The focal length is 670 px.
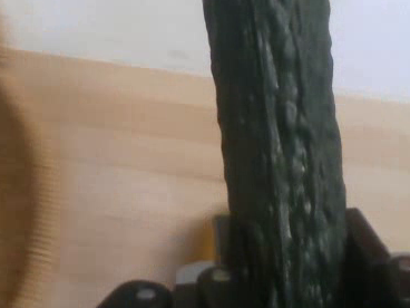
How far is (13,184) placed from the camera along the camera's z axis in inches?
13.80

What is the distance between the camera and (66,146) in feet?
1.300

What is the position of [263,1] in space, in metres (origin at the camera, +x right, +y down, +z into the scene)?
(0.013, -0.034, 0.149)

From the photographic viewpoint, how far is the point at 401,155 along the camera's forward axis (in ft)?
1.373

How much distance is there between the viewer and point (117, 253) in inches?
15.04

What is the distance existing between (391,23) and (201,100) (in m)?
0.146

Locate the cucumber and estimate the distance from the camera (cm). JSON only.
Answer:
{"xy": [273, 106], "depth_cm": 15.1}

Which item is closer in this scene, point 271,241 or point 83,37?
point 271,241

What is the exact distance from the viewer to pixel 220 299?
0.419ft

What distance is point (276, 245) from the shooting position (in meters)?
0.153

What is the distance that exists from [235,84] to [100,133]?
0.845ft

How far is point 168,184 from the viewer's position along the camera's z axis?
0.398 metres

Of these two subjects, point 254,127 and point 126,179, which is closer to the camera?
point 254,127

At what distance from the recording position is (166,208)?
0.395 metres

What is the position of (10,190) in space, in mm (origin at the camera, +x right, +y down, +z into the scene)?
(-103, 19, 353)

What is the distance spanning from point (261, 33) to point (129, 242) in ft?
0.834

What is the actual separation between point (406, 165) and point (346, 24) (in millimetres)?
107
